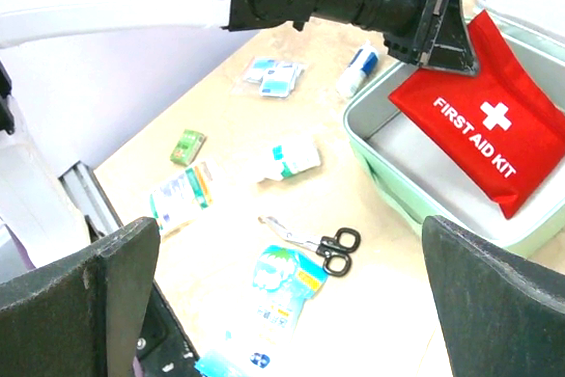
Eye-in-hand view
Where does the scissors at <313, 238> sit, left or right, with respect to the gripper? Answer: Right, judging by the image.
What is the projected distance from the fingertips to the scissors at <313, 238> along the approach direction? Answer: 21.3 centimetres in the pointing direction.
